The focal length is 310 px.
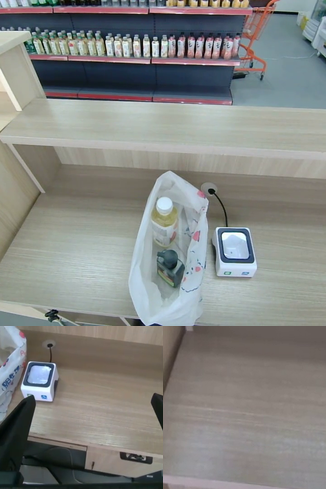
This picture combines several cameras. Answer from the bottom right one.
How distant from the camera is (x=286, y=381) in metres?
0.560

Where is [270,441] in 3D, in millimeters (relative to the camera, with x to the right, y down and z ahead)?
(37, 52, 477)

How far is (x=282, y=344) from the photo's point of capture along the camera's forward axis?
2.040 feet

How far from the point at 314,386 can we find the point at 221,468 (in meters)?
0.222

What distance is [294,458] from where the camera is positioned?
459 millimetres

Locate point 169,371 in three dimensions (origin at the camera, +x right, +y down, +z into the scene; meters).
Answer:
(-0.138, -0.064, 0.589)

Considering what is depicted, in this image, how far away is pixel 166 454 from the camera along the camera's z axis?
17.85 inches

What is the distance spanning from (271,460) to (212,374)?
0.195 meters

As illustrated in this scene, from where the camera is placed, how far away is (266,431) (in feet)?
1.600

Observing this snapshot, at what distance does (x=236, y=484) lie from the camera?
0.433m

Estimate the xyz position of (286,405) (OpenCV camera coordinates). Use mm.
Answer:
(66, 0, 524)

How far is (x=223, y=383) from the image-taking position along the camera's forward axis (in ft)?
1.806

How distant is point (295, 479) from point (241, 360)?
25.1 centimetres

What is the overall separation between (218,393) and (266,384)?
0.084 meters

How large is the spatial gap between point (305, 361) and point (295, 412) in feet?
0.408

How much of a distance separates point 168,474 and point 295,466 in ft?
0.591

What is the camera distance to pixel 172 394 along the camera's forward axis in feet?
1.729

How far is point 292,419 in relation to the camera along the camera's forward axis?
50.6 centimetres
